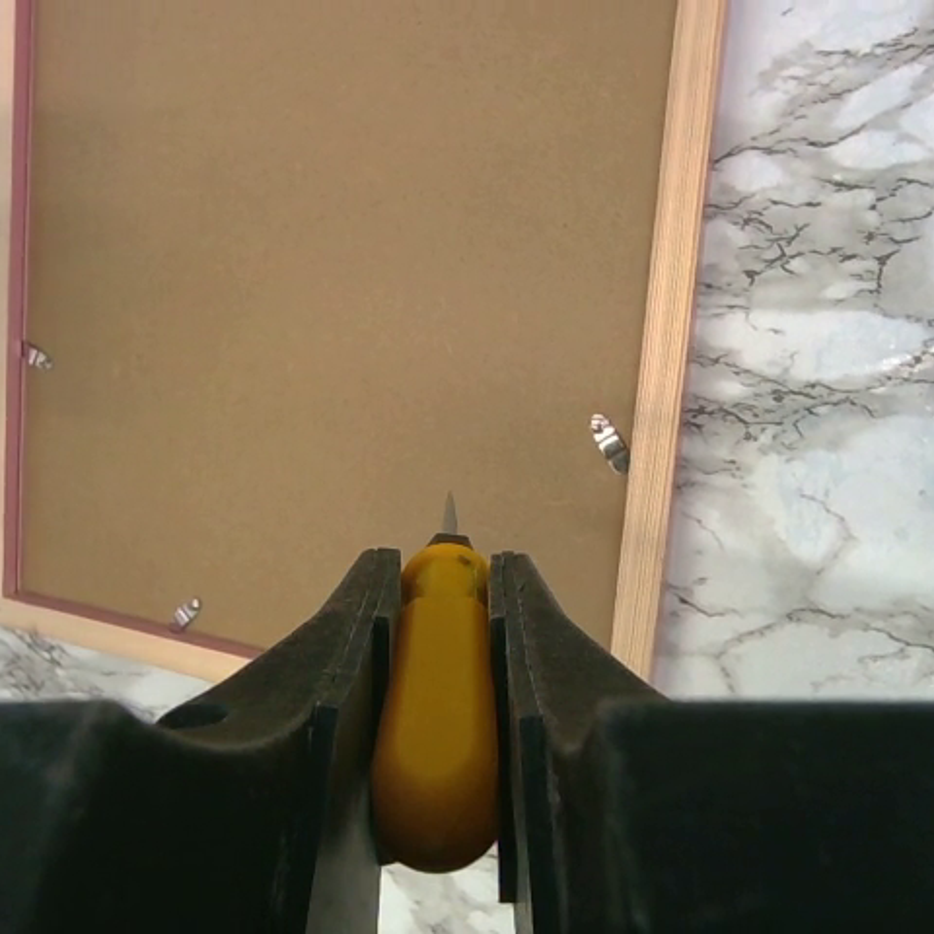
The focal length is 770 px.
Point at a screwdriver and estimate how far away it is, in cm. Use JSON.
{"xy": [432, 767], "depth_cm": 8.9}
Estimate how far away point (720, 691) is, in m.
0.28
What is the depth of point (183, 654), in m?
0.34
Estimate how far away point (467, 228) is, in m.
0.29
